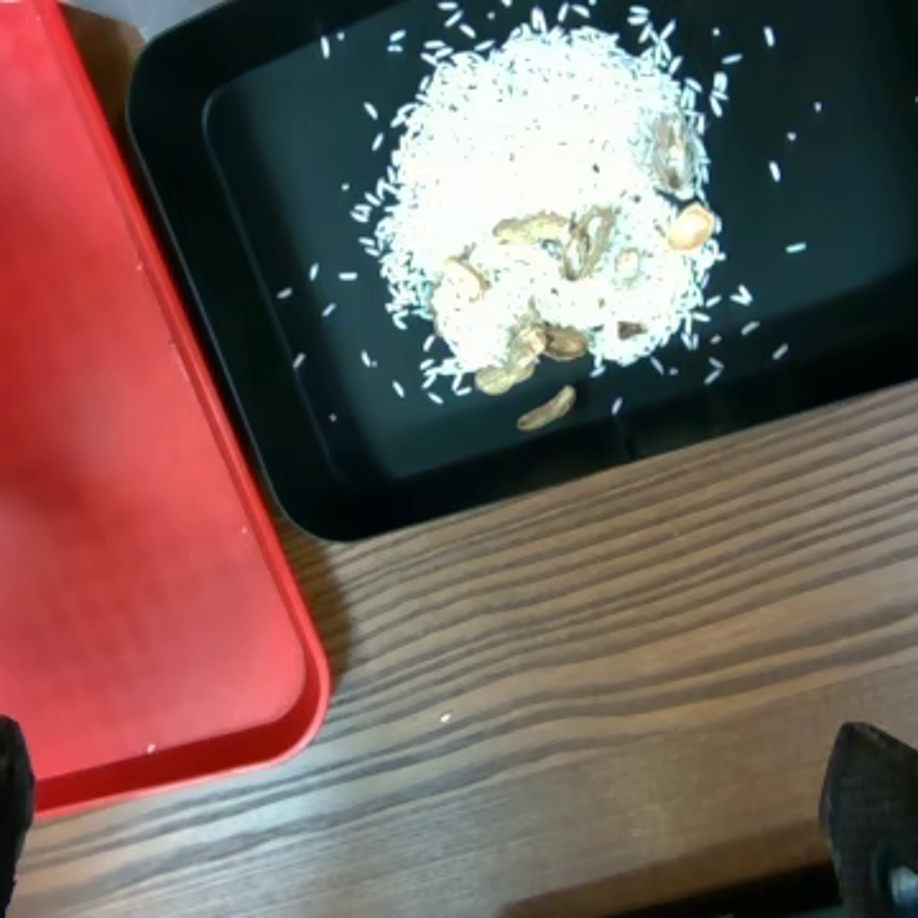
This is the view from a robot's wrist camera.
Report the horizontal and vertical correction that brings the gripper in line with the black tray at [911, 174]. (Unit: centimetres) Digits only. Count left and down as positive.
(-16.3, -4.3)
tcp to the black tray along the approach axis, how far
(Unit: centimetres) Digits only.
22.2
